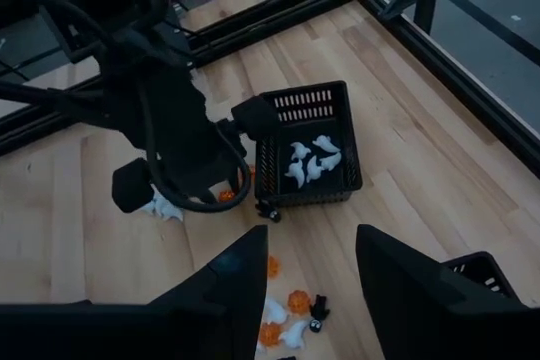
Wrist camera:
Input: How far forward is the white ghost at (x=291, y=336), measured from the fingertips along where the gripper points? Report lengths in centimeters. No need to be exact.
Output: 14
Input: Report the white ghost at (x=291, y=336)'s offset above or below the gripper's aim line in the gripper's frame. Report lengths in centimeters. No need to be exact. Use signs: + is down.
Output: 19
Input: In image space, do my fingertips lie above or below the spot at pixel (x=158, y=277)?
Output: above
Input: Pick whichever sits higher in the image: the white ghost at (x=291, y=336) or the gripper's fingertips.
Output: the gripper's fingertips
